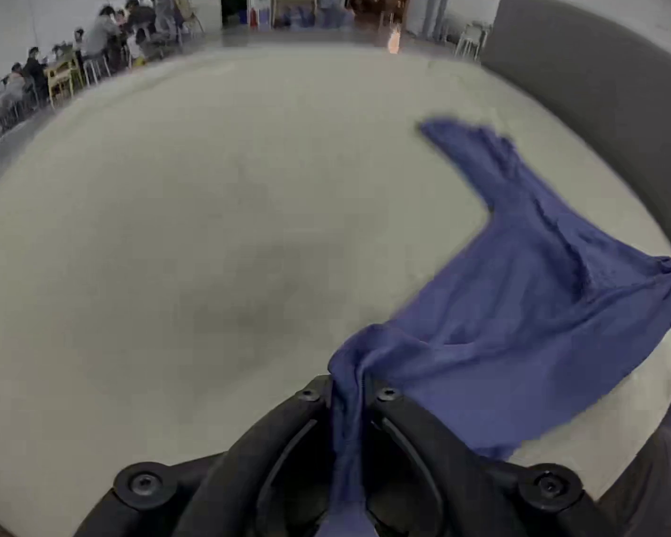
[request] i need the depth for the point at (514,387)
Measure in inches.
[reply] Estimated at 6.5 inches.
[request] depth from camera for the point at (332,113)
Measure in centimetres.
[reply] Roughly 44.1 centimetres from the viewpoint.
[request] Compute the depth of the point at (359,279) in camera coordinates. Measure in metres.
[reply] About 0.250 metres from the camera.
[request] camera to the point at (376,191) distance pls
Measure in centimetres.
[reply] Maybe 32.3 centimetres.
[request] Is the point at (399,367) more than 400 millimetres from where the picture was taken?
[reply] No.
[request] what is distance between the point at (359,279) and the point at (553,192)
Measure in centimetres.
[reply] The distance is about 40.7 centimetres.
